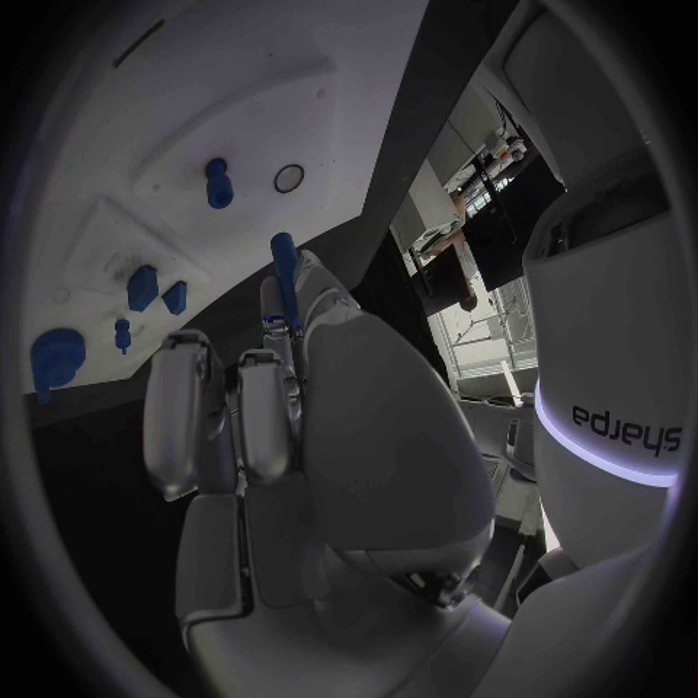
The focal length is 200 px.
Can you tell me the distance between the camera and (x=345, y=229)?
243mm

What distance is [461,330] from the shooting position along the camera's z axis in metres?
3.407

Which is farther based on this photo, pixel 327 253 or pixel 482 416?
pixel 482 416

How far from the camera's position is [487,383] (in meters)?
3.352

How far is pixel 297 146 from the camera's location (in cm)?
9.2

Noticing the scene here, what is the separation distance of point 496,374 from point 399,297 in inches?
126.88

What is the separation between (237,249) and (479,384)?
454.6 centimetres

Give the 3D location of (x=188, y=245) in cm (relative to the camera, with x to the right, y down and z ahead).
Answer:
(-11.1, -5.9, 10.6)

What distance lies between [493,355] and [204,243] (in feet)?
13.923

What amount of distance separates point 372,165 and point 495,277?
109.6 centimetres

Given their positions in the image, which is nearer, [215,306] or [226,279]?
[226,279]

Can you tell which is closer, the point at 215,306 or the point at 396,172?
the point at 396,172

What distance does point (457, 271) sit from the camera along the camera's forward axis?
1316 mm

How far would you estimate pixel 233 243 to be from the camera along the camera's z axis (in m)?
0.140

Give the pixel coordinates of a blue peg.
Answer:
(284, 277)

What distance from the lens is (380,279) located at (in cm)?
134.9

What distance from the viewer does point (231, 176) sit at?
0.085 metres

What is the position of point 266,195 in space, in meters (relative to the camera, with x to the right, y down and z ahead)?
(-0.054, -0.086, 0.116)
